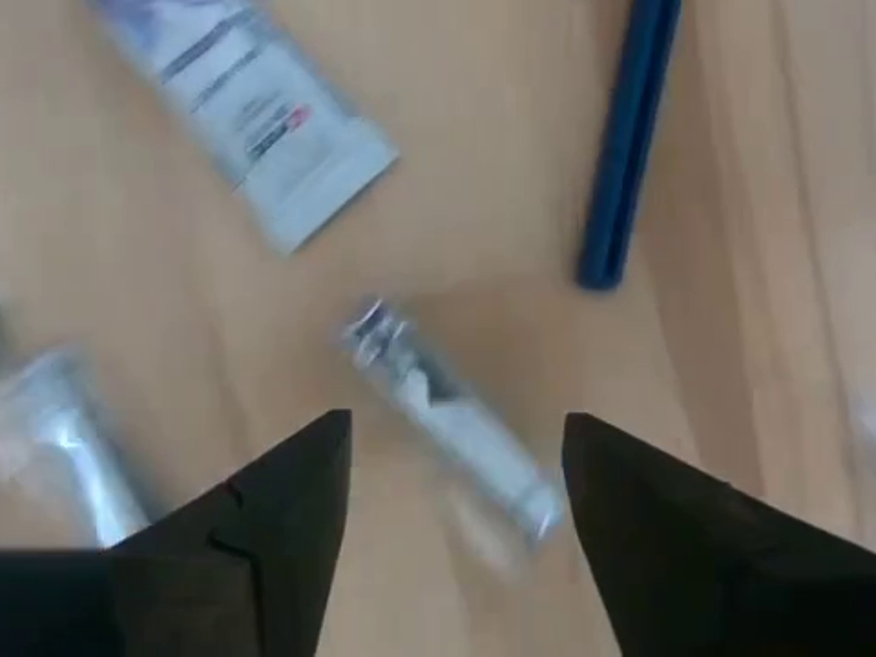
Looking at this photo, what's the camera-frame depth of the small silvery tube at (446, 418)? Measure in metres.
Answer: Roughly 0.155 metres.
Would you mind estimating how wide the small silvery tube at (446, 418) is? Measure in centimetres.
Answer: Roughly 1.7 centimetres.
